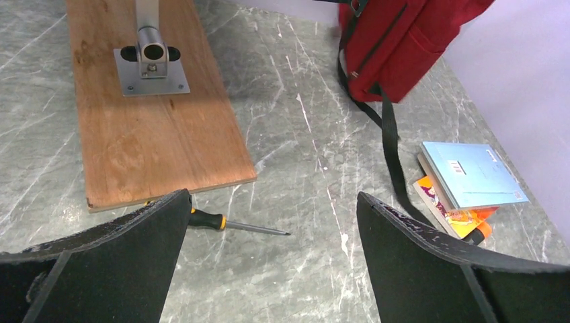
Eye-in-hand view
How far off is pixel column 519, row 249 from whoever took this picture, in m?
Approx. 0.59m
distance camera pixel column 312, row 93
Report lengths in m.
Approx. 0.61m
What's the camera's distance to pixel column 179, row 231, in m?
Approx. 0.14m
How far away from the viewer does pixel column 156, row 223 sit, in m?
Approx. 0.11m
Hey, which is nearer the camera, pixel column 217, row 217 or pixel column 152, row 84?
Pixel column 217, row 217
